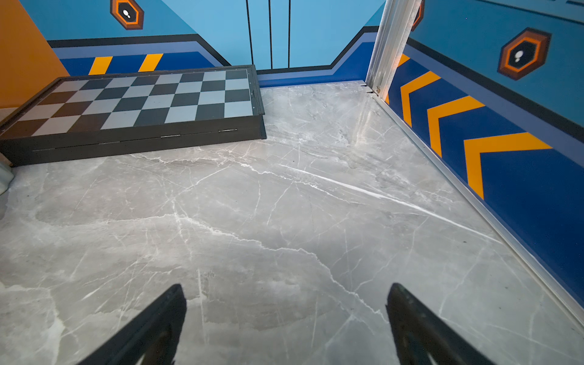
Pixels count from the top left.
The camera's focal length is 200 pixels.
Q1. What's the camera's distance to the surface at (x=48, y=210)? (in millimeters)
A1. I'd say 211mm.

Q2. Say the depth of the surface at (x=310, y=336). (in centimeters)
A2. Depth: 14.6cm.

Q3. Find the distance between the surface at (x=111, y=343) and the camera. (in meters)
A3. About 0.063m.

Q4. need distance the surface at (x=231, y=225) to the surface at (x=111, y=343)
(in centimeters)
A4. I get 14.0cm.

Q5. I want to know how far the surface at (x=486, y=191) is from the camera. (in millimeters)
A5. 278mm from the camera.

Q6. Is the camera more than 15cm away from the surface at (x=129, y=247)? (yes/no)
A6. yes

